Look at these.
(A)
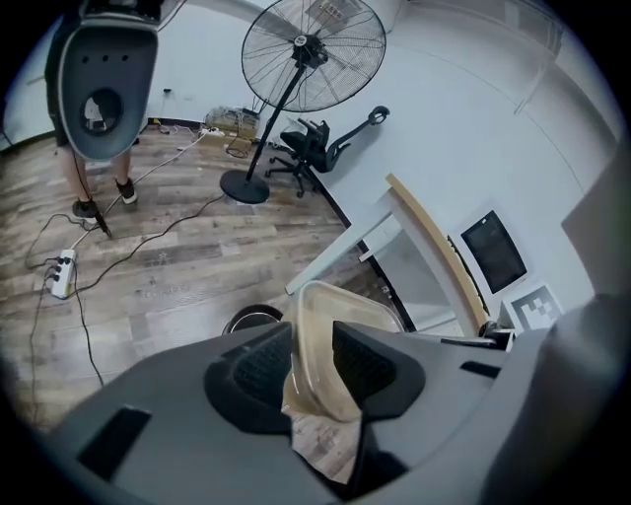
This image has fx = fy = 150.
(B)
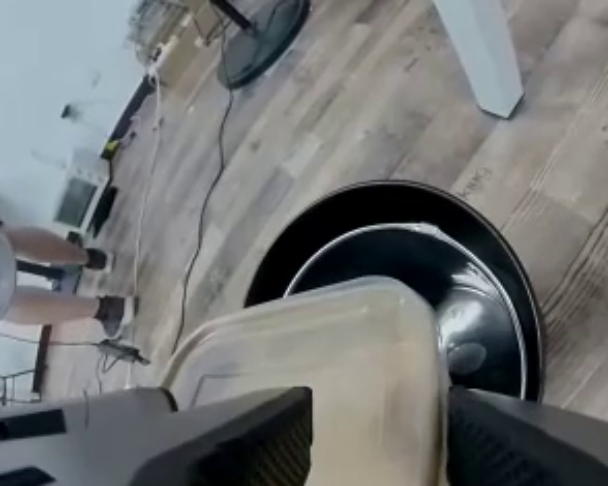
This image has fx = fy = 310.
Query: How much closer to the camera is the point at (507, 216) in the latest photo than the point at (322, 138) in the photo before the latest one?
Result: 1.07 meters
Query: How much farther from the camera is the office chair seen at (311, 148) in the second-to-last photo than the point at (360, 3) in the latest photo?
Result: 0.56 meters
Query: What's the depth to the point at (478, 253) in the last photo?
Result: 0.17 meters
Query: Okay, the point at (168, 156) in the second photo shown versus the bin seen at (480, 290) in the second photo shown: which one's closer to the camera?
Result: the bin seen at (480, 290) in the second photo shown
